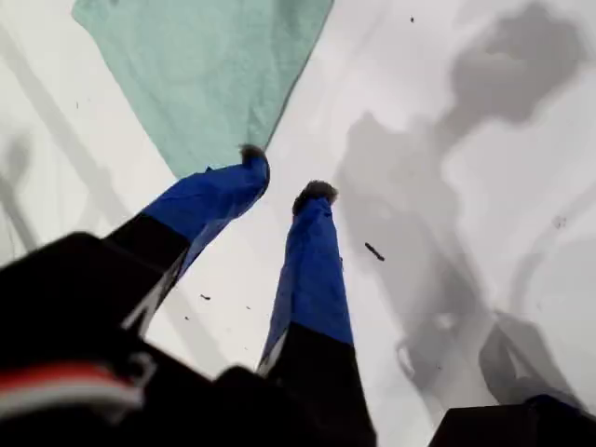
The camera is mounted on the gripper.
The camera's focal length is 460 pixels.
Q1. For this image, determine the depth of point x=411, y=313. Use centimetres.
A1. about 27.3 cm

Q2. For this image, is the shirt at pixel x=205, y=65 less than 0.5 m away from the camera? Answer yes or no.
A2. yes

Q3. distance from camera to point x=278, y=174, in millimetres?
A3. about 313 mm

